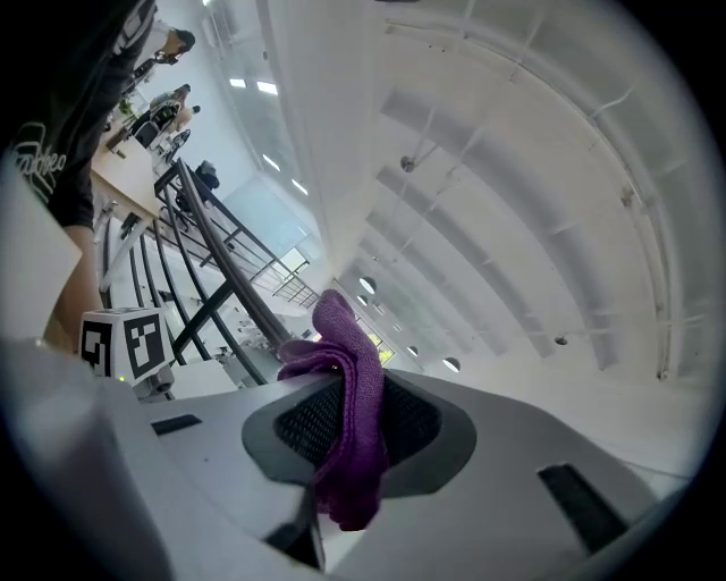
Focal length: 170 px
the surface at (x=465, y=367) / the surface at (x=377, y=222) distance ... 5.854 metres.
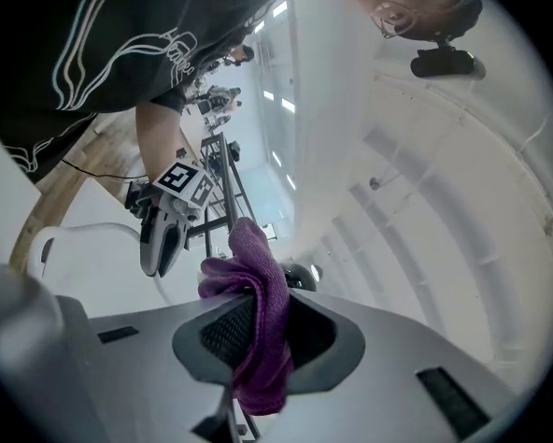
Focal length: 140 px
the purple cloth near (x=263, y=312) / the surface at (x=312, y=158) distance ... 3.220 metres.
